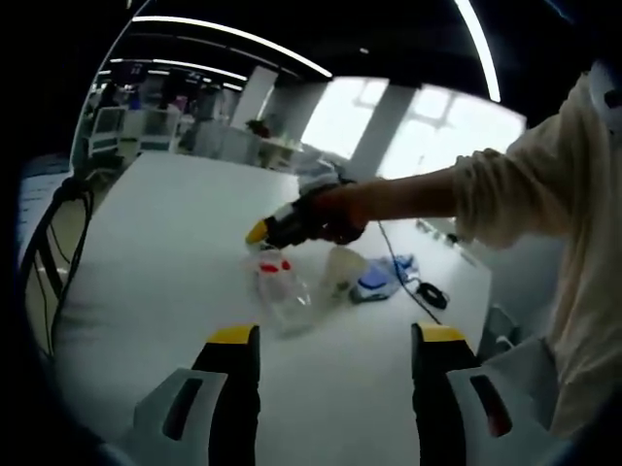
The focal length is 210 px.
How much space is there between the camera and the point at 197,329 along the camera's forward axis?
192mm

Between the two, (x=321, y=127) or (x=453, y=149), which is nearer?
(x=453, y=149)

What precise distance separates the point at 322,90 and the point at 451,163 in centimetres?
342.3

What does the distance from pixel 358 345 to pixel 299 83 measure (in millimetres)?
6004

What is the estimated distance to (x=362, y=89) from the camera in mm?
3154

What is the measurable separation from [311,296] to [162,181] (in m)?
0.546

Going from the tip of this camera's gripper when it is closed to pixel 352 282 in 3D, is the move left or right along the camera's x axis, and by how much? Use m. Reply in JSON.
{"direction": "right", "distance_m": 0.039}

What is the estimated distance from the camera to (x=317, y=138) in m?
3.990

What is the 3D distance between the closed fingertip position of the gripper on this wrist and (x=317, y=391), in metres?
0.144

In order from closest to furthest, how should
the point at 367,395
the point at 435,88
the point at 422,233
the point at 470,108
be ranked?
the point at 367,395 < the point at 422,233 < the point at 470,108 < the point at 435,88

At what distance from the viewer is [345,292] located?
37.3 cm

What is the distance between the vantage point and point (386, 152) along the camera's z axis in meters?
2.896

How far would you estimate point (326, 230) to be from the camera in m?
0.346

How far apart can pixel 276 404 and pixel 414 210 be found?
0.301 metres

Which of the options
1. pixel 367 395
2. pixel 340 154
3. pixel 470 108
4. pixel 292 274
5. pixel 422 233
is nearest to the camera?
pixel 367 395

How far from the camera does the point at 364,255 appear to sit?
587mm

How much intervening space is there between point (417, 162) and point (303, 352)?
114.04 inches

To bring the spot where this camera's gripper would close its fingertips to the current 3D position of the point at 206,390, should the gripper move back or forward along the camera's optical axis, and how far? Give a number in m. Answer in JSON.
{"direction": "back", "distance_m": 0.078}

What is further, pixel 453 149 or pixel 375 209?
pixel 453 149

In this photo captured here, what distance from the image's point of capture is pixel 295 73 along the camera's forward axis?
4.008 m

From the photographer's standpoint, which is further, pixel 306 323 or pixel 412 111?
pixel 412 111

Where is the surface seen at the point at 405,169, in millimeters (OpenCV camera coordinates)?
(1074, -1001, 2691)

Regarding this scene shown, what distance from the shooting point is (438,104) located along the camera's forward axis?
2.207 metres

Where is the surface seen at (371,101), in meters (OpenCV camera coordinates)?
(0.732, -2.449, 3.016)

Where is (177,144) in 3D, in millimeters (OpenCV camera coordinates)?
(-1778, -1109, 1712)

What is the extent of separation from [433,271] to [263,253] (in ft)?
2.220

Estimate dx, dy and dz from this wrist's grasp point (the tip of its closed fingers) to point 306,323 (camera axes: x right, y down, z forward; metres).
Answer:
(-0.032, 0.073, 0.160)
